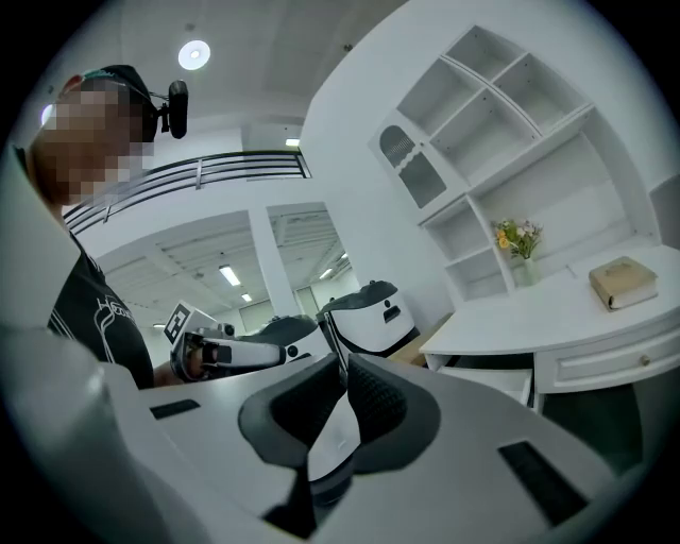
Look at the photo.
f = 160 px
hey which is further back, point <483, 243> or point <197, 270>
Point <197, 270>.
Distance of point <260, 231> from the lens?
About 1.63 meters.
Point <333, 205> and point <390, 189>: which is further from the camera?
Point <333, 205>.
